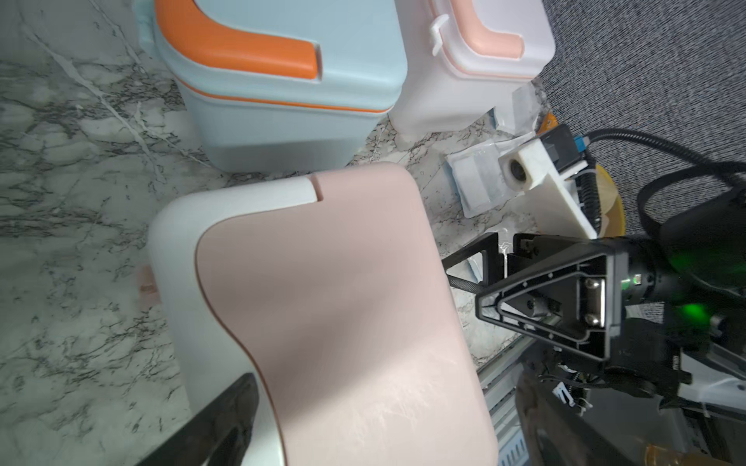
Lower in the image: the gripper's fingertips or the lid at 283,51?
the gripper's fingertips
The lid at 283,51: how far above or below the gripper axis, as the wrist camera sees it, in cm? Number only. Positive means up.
11.0
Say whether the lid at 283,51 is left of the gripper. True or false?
true
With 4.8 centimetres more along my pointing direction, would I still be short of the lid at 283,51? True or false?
true
